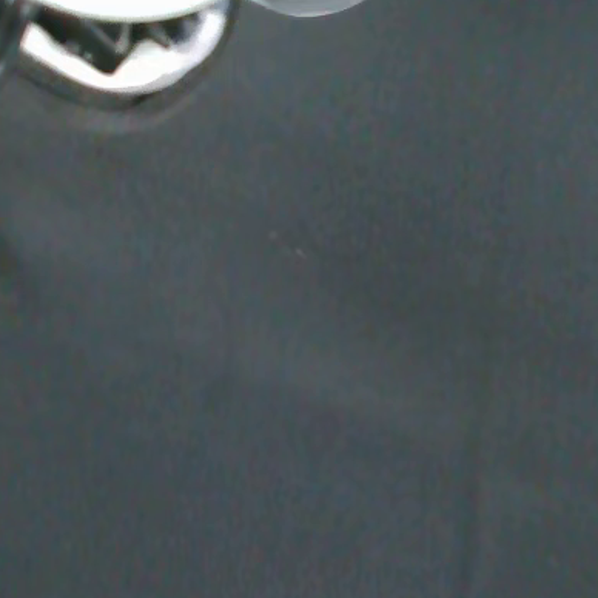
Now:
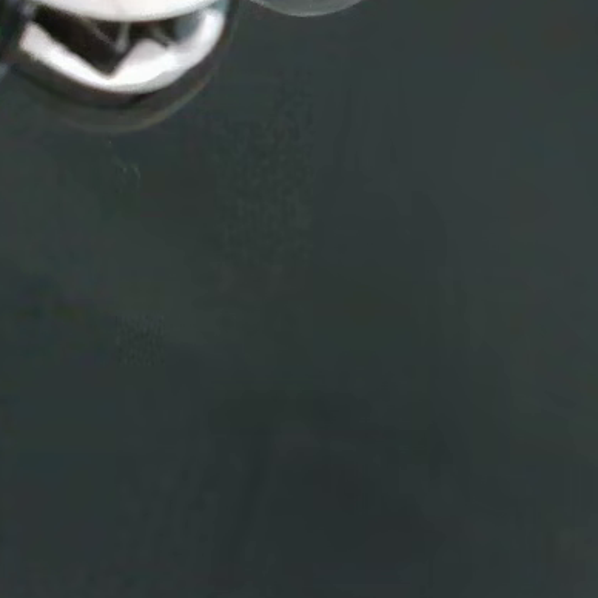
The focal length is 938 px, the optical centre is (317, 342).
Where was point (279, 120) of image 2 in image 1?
[435, 183]
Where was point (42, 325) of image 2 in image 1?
[231, 412]
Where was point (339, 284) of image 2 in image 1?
[527, 331]
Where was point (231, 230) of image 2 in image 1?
[403, 295]
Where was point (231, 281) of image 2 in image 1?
[411, 344]
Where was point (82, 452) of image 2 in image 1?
[286, 530]
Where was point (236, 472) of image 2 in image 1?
[448, 536]
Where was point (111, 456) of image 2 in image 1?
[316, 532]
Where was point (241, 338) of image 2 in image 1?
[430, 399]
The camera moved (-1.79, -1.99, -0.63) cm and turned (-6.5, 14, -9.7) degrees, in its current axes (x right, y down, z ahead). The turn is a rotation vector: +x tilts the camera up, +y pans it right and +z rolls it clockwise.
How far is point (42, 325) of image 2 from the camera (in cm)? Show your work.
In image 1: (231, 412)
Lens distortion: small
Without the rotation = (231, 412) rotated by (6.5, -14, 9.7) degrees = (-11, 270)
Shift in y = 270 - 325 = -55 px
Pixels from centre = 270 - 342 = -72 px
Depth = (focal length * move down - pixels from centre * move ahead) / shift = (938 * (-1.99) - (-72) * (-0.63)) / (-55) = (-1866.62 - 45.36) / (-55) = -1911.98 / (-55) = 34.8 cm
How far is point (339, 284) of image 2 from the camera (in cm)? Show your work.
In image 1: (527, 331)
Lens distortion: small
Without the rotation = (527, 331) rotated by (6.5, -14, 9.7) degrees = (304, 241)
Shift in y = 241 - 284 = -43 px
Pixels from centre = 241 - 342 = -101 px
Depth = (focal length * move down - pixels from centre * move ahead) / shift = (938 * (-1.99) - (-101) * (-0.63)) / (-43) = (-1866.62 - 63.63) / (-43) = -1930.25 / (-43) = 44.9 cm
